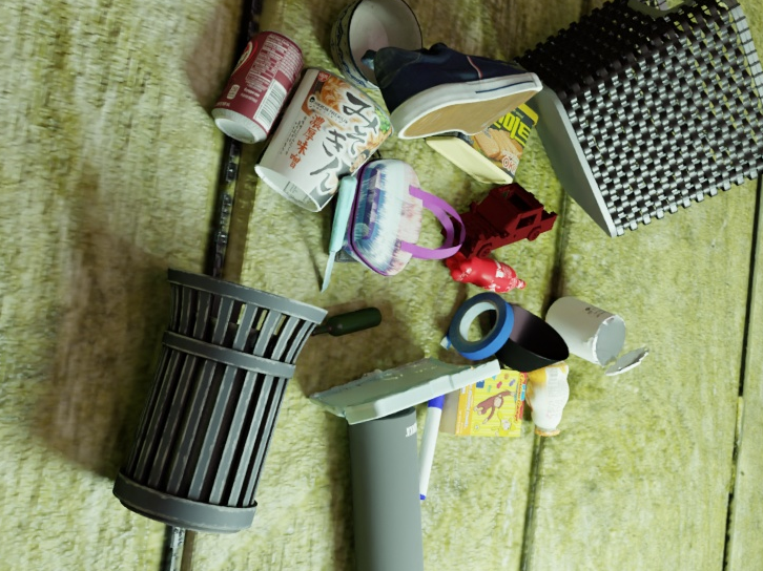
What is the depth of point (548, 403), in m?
1.33
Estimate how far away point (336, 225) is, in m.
1.08
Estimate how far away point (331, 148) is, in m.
1.00
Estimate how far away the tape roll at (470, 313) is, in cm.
125.0
